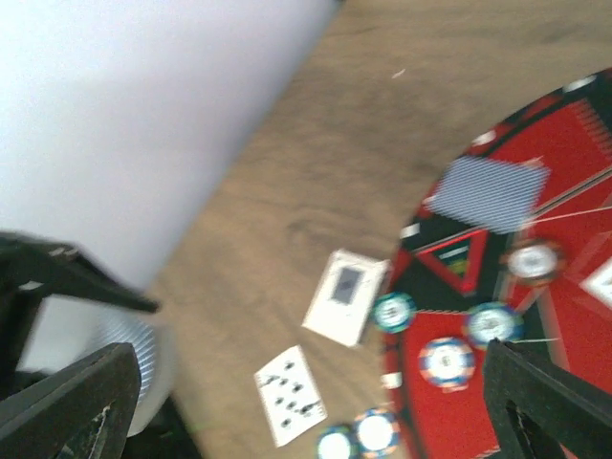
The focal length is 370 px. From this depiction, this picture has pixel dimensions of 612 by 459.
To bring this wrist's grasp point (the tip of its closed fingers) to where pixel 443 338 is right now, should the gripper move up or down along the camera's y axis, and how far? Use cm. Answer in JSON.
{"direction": "down", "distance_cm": 6.2}

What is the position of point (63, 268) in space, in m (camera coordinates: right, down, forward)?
(-0.126, 0.020, 0.194)

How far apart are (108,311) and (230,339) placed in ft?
0.923

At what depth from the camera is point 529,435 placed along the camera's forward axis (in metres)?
0.079

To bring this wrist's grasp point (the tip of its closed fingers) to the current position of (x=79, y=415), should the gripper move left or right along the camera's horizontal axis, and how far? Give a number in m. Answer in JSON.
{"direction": "left", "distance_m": 0.045}

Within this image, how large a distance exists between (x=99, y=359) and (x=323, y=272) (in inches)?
14.65

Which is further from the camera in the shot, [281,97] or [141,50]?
[281,97]

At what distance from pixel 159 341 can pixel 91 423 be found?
119 mm

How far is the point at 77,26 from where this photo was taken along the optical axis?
1.607 ft

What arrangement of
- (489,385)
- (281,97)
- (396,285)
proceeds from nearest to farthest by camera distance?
(489,385) < (396,285) < (281,97)

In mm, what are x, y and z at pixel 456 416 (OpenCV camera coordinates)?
(126, 155, 306)

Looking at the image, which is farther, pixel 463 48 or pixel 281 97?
pixel 281 97

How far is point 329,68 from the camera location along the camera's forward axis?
603 mm

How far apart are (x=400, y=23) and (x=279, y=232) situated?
14.07 inches

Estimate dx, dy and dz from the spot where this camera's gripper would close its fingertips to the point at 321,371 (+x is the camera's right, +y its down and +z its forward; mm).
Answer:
(17, 116, 300)

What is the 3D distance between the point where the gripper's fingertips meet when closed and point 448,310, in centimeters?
28.4

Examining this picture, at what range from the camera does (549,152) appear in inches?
13.71

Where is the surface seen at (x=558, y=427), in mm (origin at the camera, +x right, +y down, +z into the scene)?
(47, 36, 67)

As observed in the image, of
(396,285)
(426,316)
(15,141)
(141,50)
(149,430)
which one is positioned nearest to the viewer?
(426,316)

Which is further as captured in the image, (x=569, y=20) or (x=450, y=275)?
(x=569, y=20)

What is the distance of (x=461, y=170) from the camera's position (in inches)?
15.44

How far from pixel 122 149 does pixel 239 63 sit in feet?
0.807

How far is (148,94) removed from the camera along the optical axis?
0.578 m

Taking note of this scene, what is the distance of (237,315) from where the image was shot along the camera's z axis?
498mm

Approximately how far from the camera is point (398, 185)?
17.12 inches

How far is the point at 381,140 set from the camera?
47.8 centimetres

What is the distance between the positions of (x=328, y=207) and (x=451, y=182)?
156 millimetres
